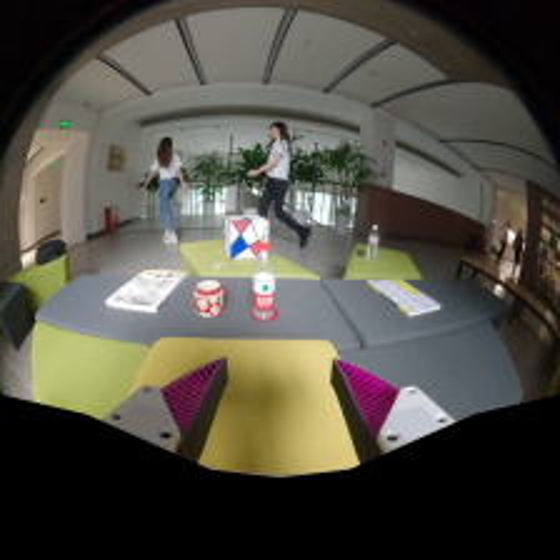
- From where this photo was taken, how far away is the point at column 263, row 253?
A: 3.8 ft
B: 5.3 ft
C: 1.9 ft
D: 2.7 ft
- C: 1.9 ft
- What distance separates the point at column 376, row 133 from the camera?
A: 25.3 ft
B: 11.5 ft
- B: 11.5 ft
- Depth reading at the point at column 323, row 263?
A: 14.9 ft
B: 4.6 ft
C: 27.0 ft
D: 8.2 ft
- D: 8.2 ft
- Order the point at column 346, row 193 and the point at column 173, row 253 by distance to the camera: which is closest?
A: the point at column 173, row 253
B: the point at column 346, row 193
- A: the point at column 173, row 253
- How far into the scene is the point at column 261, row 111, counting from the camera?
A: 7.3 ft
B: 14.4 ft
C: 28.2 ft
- B: 14.4 ft
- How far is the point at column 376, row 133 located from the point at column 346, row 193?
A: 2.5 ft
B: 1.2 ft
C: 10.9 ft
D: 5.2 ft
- D: 5.2 ft
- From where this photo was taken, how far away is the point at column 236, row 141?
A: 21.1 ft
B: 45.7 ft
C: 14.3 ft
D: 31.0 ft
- A: 21.1 ft
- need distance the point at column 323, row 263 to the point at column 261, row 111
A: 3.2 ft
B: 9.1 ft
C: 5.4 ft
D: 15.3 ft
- D: 15.3 ft
